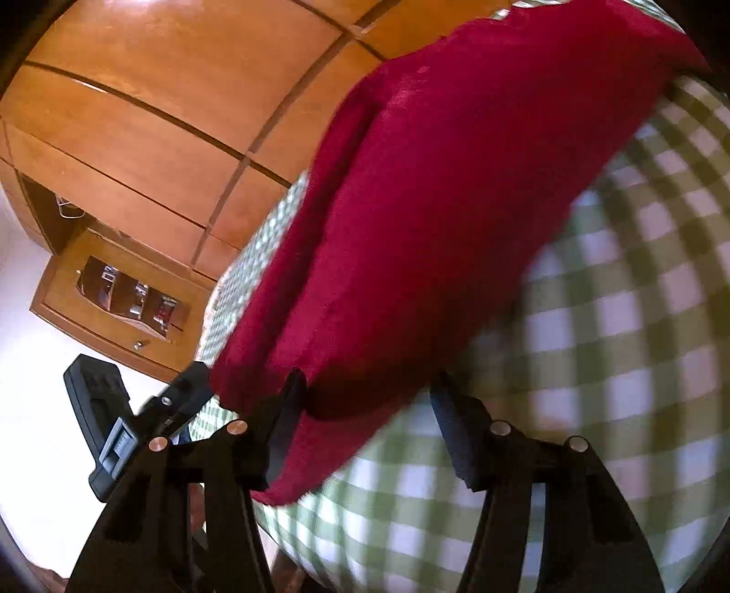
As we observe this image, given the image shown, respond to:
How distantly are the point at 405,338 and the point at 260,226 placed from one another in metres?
0.731

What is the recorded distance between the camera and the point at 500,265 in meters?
0.118

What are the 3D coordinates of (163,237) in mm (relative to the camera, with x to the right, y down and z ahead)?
(-714, -247, 799)

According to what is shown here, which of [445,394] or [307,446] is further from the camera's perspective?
[307,446]

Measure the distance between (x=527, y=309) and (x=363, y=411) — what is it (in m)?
0.091

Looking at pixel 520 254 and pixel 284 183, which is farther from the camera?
pixel 284 183

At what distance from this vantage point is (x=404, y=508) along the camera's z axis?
0.109m

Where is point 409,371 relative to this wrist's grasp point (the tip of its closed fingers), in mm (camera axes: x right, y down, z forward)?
(20, -7, -2)

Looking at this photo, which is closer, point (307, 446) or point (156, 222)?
point (307, 446)

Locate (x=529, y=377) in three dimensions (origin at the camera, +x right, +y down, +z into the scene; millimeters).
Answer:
(64, 27, 93)

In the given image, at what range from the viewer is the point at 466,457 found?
0.074 m

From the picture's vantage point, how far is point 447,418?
0.321 feet

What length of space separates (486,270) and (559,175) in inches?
2.66

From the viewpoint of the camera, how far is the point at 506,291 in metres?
0.118

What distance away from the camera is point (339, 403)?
13.6 cm

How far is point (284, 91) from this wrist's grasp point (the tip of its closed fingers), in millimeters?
559

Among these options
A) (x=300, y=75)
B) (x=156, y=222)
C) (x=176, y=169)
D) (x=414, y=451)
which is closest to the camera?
(x=414, y=451)

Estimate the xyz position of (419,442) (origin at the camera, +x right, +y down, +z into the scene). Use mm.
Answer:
(26, 64, 121)

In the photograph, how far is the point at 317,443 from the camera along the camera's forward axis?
0.458 feet

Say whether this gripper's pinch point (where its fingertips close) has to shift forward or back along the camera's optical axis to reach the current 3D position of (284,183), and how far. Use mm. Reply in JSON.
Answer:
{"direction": "forward", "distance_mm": 512}

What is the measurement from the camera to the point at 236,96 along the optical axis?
41.7cm

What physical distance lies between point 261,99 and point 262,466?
2.013ft

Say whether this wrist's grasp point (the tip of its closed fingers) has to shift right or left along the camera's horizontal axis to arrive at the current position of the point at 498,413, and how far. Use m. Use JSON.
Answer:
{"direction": "right", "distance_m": 0.053}

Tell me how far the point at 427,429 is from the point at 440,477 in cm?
2.5

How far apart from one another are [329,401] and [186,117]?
0.697 m

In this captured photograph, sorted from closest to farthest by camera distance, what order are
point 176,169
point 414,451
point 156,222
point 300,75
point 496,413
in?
point 496,413, point 414,451, point 300,75, point 176,169, point 156,222

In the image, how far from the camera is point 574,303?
8.8cm
